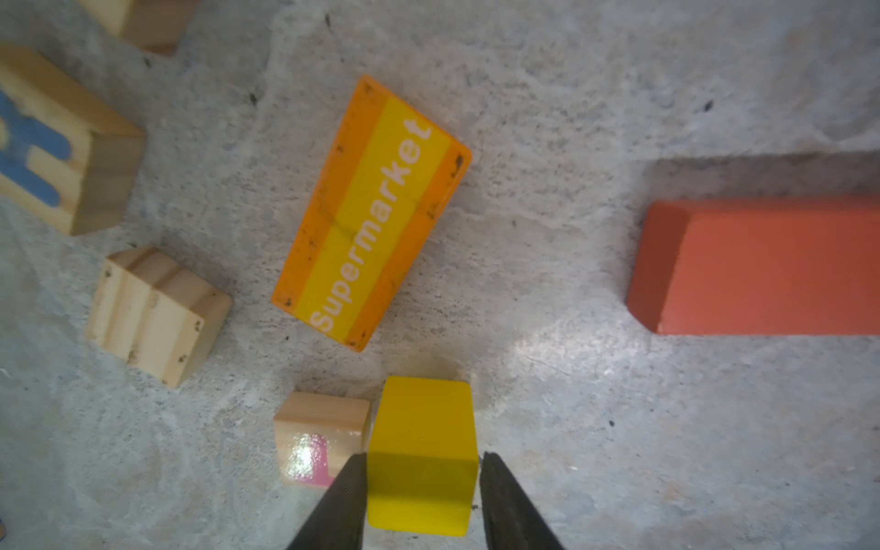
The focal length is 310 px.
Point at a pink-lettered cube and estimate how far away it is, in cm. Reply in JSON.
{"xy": [319, 436], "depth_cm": 10.2}
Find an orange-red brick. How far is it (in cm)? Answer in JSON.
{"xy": [757, 266], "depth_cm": 7.1}
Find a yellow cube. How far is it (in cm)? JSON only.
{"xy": [422, 452], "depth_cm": 8.2}
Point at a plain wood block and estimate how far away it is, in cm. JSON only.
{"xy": [154, 315], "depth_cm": 8.8}
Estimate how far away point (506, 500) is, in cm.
7.5
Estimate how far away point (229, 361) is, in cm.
11.1
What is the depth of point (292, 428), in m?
0.101
